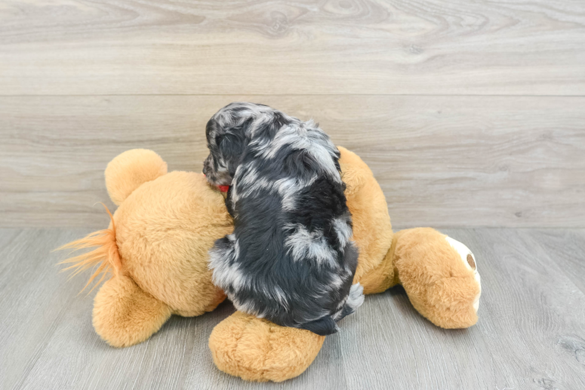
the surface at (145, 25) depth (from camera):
72 cm
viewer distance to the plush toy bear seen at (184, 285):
59 cm
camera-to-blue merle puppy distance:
52 cm
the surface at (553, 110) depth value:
78 cm
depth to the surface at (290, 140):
55 cm
